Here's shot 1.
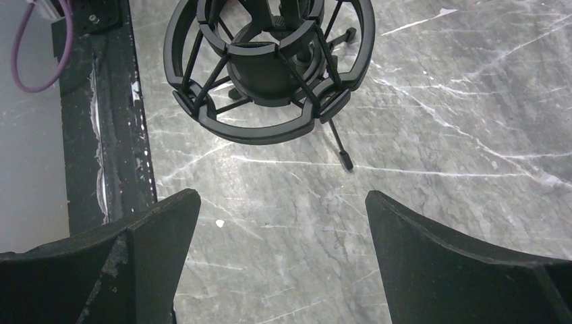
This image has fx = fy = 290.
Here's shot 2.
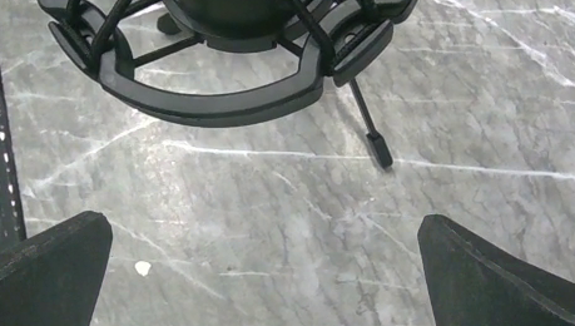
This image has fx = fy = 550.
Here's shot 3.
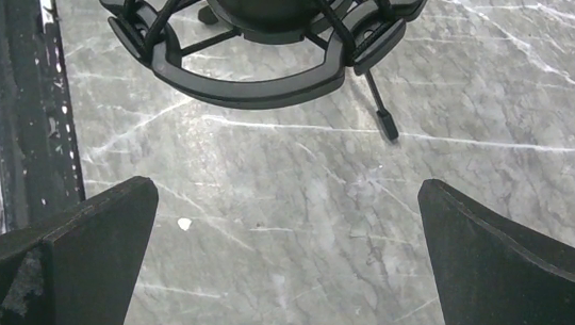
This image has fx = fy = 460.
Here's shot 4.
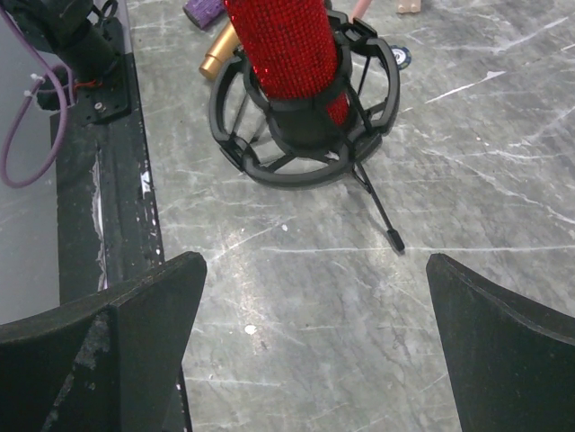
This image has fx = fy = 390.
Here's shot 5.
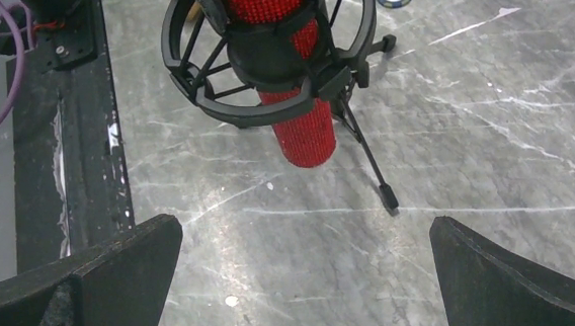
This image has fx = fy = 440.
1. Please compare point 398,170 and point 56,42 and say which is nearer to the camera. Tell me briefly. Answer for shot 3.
Going with point 398,170.
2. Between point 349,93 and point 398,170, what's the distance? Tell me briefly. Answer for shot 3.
Roughly 67 mm.
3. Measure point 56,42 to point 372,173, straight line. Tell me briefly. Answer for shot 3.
Approximately 284 mm.
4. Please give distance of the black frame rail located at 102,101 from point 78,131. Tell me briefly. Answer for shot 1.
51 mm
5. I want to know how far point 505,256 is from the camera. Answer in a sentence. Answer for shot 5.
Its depth is about 99 mm.
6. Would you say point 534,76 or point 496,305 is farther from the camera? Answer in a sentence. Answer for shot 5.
The more distant is point 534,76.
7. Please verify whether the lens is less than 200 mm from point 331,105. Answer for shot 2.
Nope.
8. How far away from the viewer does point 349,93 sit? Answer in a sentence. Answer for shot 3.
The camera is 341 mm from point 349,93.
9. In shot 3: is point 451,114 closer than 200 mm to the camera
Nope.
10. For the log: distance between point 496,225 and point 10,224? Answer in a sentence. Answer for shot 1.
I get 586 mm.
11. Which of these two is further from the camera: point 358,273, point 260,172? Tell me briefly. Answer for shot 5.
Looks like point 260,172.
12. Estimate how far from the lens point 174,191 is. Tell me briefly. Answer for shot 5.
Approximately 431 mm.
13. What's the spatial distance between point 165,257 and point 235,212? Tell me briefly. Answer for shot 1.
About 234 mm apart.
